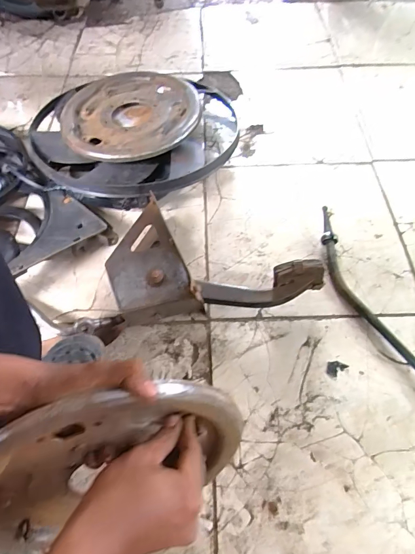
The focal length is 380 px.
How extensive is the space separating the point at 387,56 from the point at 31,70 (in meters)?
0.972

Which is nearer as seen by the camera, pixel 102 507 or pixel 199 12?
pixel 102 507

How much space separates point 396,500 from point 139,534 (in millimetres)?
406

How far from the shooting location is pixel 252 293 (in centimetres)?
61.6

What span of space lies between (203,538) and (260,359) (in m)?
0.266

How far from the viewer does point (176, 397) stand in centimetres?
34.9

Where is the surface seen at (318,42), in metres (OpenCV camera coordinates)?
(0.301, -0.636, 1.021)

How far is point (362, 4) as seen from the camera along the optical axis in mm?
1093

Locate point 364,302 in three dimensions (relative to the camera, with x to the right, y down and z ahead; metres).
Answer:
(0.280, 0.046, 0.670)

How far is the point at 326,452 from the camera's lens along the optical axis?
1.821 ft

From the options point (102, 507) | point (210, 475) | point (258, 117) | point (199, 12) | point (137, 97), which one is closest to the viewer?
point (102, 507)

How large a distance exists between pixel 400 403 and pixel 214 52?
98.8 cm

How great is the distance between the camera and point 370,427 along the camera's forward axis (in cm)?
56.8

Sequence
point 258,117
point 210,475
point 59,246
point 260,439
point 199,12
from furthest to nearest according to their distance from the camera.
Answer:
point 199,12, point 258,117, point 59,246, point 260,439, point 210,475

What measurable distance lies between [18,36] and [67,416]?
1254 millimetres

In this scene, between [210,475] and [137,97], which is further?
[137,97]

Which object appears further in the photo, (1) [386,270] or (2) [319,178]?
(2) [319,178]

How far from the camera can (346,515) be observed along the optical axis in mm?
514

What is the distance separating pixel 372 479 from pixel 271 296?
29.6cm

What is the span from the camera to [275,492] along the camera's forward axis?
0.531 metres

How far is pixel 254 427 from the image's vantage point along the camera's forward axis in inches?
22.70

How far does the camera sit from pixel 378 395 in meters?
0.588

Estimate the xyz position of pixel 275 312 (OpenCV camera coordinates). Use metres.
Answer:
(0.121, 0.064, 0.672)
